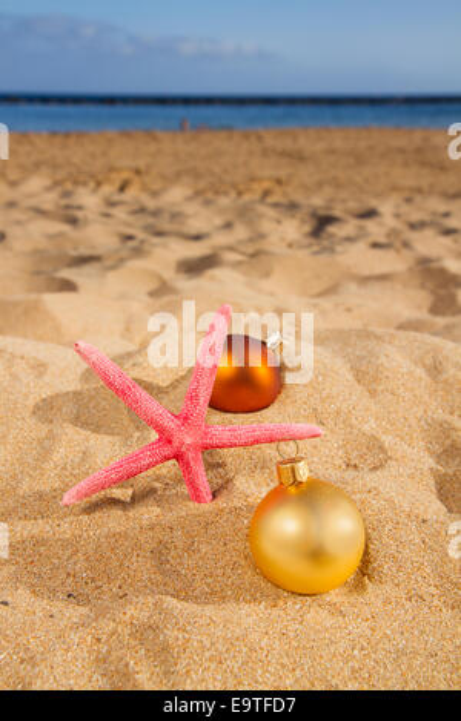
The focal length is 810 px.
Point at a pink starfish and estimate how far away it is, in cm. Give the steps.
Position in the image: (183, 425)
Endpoints: (66, 493), (318, 428)
Span in the image = √((318 - 66)² + (493 - 428)²) = 260 px
Actual span ≈ 14.8 cm
Depth = focal length × actual span / span in the image = 810 × 14.8 / 260 = 46.1 cm
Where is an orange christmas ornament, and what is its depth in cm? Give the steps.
Position in the image: (246, 376)
Endpoints: (235, 411), (257, 339)
Span in the image = √((257 - 235)² + (411 - 339)²) = 75 px
Actual span ≈ 4.8 cm
Depth = focal length × actual span / span in the image = 810 × 4.8 / 75 = 51.8 cm
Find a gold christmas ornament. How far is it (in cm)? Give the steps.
Position in the image: (306, 533)
Endpoints: (286, 459), (323, 592)
Span in the image = √((323 - 286)² + (592 - 459)²) = 138 px
Actual span ≈ 7.1 cm
Depth = focal length × actual span / span in the image = 810 × 7.1 / 138 = 41.7 cm
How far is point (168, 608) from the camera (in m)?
0.411
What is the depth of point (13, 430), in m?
0.539
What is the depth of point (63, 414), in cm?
55.5
